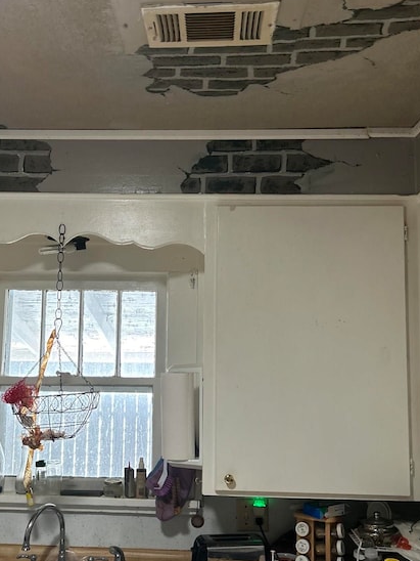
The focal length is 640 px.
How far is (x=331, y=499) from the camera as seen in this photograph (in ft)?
7.08

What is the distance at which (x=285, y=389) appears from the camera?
82.2 inches

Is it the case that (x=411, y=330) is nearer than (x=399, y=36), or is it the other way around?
(x=399, y=36)

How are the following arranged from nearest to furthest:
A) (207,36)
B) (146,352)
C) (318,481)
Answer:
1. (207,36)
2. (318,481)
3. (146,352)

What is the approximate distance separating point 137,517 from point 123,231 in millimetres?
1063

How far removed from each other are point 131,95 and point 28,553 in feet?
5.28

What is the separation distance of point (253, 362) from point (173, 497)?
614mm

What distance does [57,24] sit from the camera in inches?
59.1

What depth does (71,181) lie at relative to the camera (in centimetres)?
222

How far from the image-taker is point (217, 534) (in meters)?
2.29

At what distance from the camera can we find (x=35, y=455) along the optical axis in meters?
2.44

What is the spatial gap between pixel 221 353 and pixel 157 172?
66 centimetres

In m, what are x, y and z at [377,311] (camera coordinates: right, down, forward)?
(0.54, 0.10, 2.12)

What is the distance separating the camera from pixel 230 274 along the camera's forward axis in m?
2.14

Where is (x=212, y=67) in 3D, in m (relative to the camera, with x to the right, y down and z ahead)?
(0.00, -0.58, 1.75)

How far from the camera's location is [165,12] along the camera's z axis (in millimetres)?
1455

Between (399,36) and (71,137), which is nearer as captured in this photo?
(399,36)

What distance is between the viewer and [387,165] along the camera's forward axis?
2.23 metres

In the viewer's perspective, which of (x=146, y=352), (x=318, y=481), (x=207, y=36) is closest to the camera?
(x=207, y=36)

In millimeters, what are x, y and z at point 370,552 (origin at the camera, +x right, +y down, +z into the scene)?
(491, 833, 1998)

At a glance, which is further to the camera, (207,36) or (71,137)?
(71,137)

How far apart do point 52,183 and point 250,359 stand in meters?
0.92

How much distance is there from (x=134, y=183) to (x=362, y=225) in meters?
0.78
